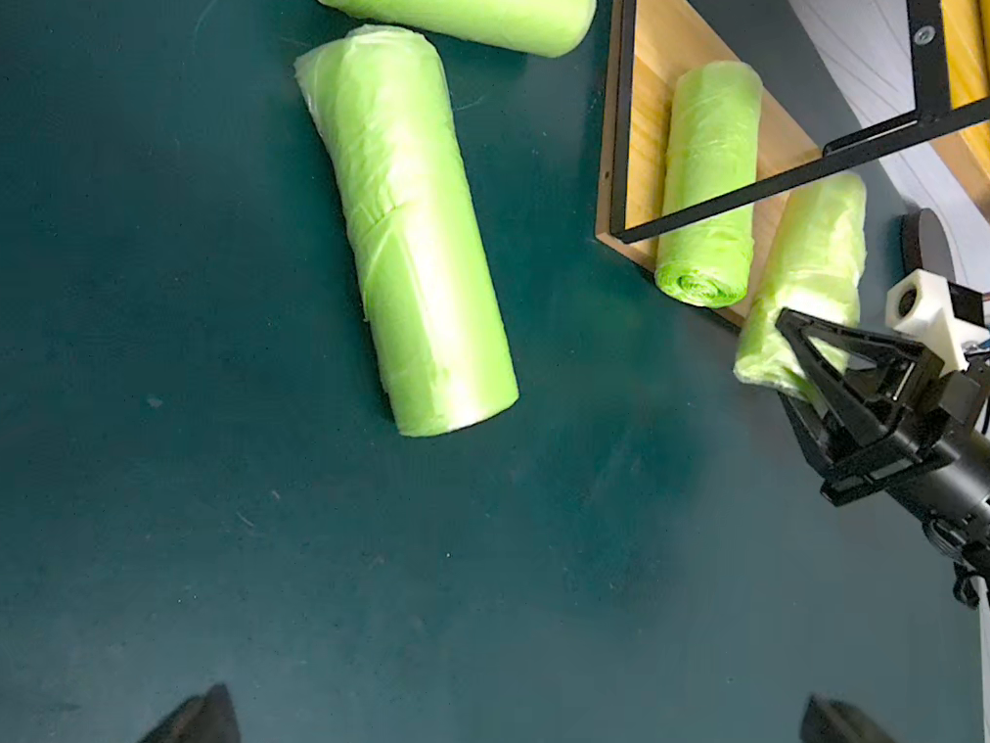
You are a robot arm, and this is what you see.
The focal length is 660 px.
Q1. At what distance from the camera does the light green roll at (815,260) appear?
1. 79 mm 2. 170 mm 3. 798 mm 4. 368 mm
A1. 4. 368 mm

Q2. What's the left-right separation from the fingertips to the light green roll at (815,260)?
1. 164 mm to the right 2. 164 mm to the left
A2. 1. 164 mm to the right

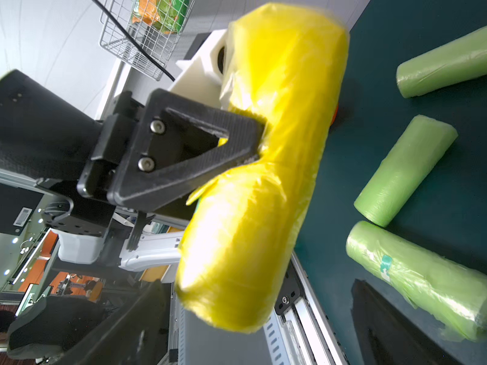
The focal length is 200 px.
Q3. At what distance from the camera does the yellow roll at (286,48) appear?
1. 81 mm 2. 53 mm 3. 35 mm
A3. 1. 81 mm

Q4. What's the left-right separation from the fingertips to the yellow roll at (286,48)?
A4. 9 mm to the right.

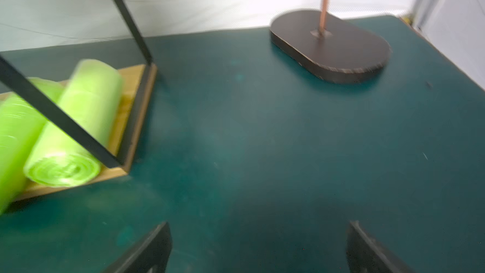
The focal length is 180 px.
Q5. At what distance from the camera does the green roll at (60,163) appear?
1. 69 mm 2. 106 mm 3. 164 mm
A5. 3. 164 mm

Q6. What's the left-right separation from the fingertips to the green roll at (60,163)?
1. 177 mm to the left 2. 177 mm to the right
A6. 1. 177 mm to the left

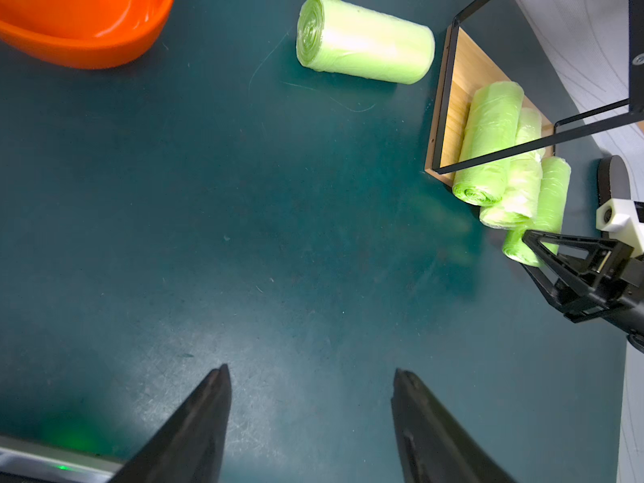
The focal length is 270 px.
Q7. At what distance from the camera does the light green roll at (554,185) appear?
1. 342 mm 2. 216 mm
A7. 1. 342 mm

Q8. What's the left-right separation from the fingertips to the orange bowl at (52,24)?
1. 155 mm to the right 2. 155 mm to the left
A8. 2. 155 mm to the left

